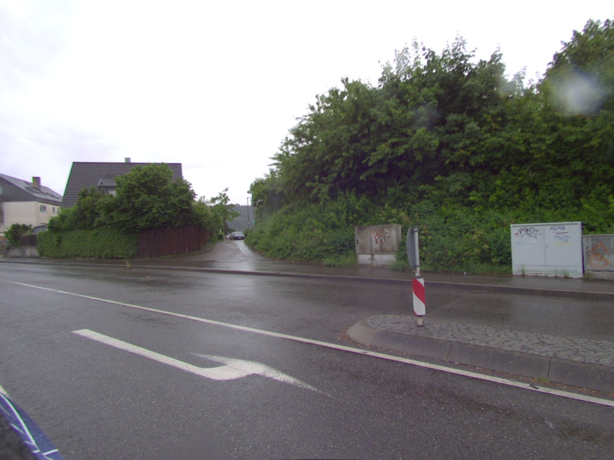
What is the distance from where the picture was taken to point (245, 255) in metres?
22.2

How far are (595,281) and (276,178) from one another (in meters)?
22.5

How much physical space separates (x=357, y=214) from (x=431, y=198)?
3239 millimetres

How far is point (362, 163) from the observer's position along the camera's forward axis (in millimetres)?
17908

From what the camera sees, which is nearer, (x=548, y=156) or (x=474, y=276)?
(x=474, y=276)

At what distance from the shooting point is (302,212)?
72.4 ft

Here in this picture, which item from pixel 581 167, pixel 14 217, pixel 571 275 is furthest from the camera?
pixel 14 217

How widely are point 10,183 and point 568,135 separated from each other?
68258 mm

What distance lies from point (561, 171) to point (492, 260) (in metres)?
4.64

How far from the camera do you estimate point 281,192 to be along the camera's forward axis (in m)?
29.1

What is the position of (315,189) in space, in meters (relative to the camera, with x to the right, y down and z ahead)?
(0.46, -2.04, 19.78)

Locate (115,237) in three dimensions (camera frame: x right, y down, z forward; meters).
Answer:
(-11.28, 0.44, 23.14)

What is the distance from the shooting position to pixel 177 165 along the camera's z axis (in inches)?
1654

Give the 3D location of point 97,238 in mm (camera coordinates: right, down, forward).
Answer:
(-12777, 514, 24010)

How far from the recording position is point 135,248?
902 inches

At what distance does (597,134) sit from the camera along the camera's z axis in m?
12.2

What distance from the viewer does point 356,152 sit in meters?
16.6

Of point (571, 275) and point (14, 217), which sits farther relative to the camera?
point (14, 217)

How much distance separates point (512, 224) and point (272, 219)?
53.5 feet

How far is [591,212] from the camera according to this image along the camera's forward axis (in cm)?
1239

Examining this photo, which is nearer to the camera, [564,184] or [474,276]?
[474,276]

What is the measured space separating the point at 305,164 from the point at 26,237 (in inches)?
1093

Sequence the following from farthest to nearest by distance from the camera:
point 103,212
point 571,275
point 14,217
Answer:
1. point 14,217
2. point 103,212
3. point 571,275
